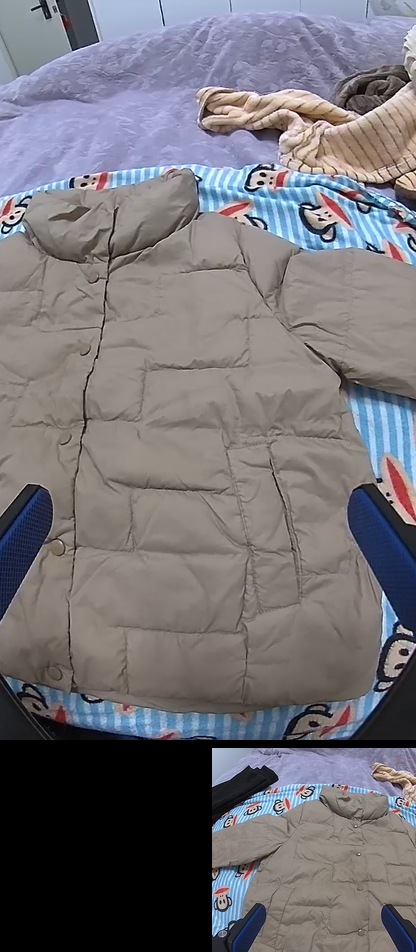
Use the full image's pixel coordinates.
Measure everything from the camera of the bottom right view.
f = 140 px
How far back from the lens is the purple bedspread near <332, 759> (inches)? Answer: 28.2
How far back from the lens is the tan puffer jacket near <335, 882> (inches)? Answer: 12.5
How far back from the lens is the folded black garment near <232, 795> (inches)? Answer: 20.3
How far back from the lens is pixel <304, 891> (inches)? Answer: 11.8
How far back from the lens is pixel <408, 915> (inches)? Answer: 9.7
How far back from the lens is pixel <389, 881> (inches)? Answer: 12.1
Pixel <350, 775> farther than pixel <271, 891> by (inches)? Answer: 12.3
